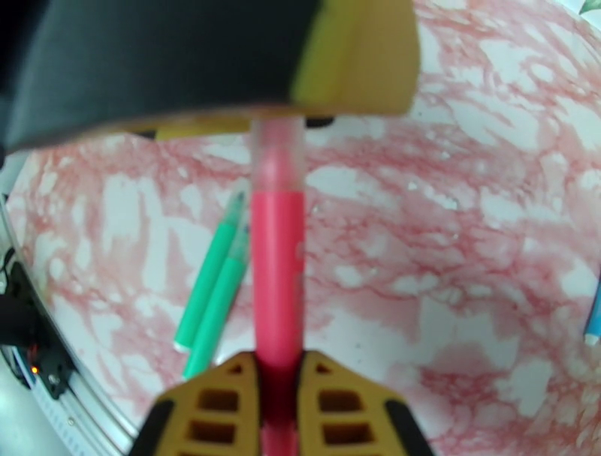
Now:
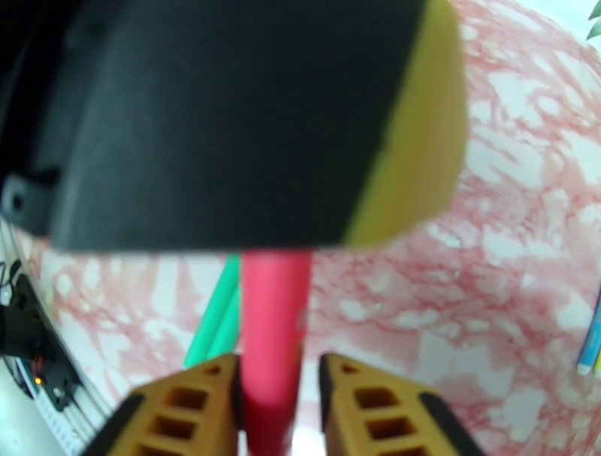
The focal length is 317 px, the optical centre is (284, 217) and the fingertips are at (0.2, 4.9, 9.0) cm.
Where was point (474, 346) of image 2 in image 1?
[477, 313]
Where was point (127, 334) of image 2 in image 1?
[119, 313]
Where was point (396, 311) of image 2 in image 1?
[393, 276]
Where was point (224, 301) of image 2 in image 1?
[213, 272]
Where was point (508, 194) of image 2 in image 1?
[505, 157]
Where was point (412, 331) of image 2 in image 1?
[411, 298]
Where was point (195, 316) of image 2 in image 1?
[186, 290]
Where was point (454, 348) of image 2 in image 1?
[456, 315]
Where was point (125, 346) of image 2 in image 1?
[117, 325]
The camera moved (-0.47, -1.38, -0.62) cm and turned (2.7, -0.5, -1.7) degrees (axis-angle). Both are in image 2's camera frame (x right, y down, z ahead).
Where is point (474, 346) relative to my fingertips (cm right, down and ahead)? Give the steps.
Same point in image 1: (477, 313)
Lens distortion: too large to triangulate
Depth ≈ 16.6 cm
Right of the camera ≈ 12.8 cm
Down from the camera ≈ 8.7 cm
From the fingertips = (right, down, depth) - fingertips = (12.8, 8.7, 16.6) - (0.2, 4.9, 9.0) = (12.6, 3.8, 7.6) cm
Between the fingers? no
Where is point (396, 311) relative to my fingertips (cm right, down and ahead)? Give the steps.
Same point in image 1: (393, 276)
Lens distortion: too large to triangulate
Depth ≈ 19.2 cm
Right of the camera ≈ 7.4 cm
Down from the camera ≈ 6.3 cm
From the fingertips = (right, down, depth) - fingertips = (7.4, 6.3, 19.2) - (0.2, 4.9, 9.0) = (7.2, 1.4, 10.2) cm
Between the fingers? no
